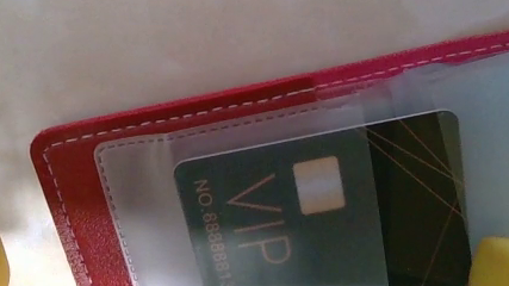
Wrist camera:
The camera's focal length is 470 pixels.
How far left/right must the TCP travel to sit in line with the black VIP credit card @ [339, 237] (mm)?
For the black VIP credit card @ [339, 237]: 20 mm to the right.
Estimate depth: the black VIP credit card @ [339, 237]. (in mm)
It's 94 mm away.
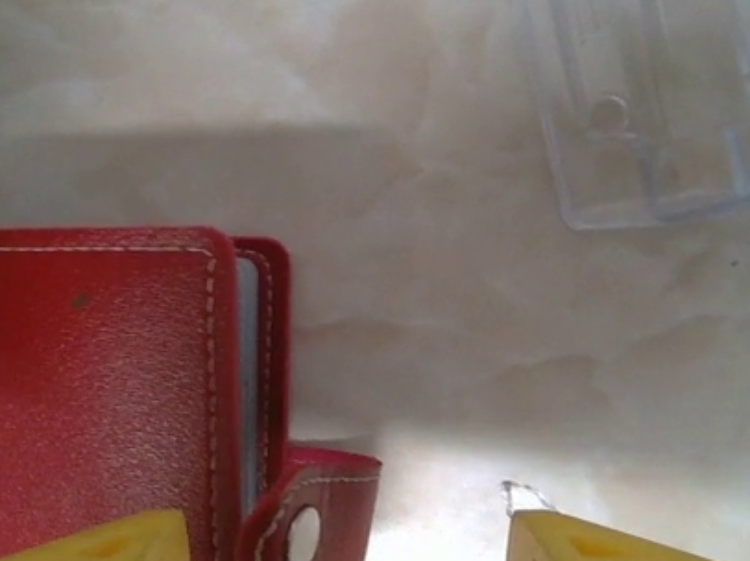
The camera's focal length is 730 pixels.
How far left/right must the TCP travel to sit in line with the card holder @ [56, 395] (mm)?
For the card holder @ [56, 395]: 45 mm to the left.
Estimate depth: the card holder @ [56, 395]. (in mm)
It's 113 mm away.
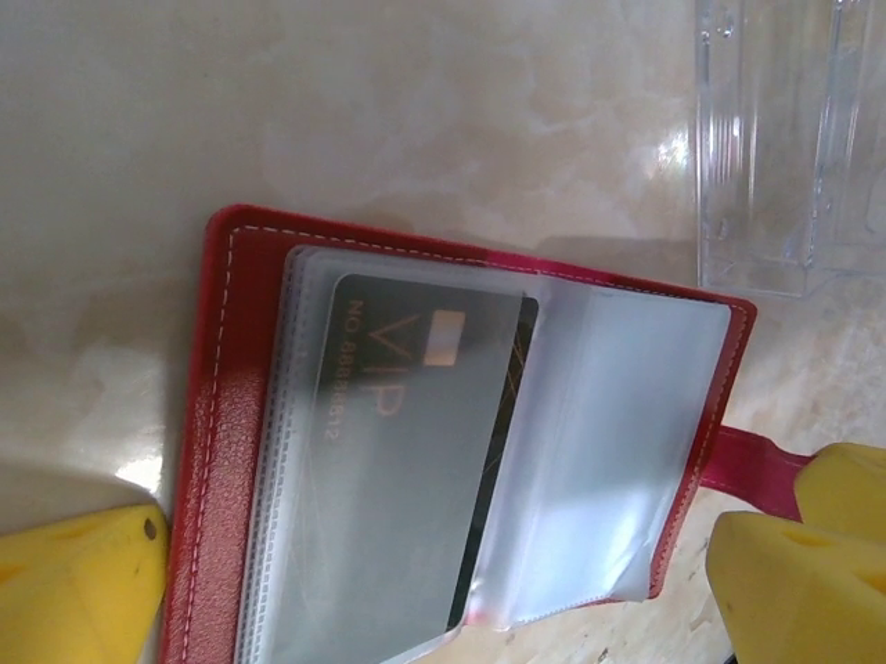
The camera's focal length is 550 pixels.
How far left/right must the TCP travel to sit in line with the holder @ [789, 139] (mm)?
For the holder @ [789, 139]: 130 mm to the right.
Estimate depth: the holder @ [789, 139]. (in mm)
It's 200 mm away.
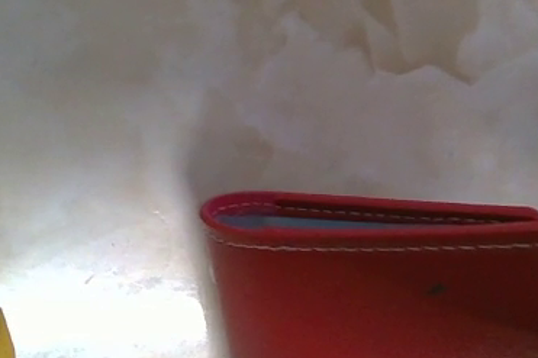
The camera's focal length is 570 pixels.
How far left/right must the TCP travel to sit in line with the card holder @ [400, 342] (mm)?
For the card holder @ [400, 342]: 19 mm to the right.
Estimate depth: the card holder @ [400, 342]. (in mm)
It's 99 mm away.
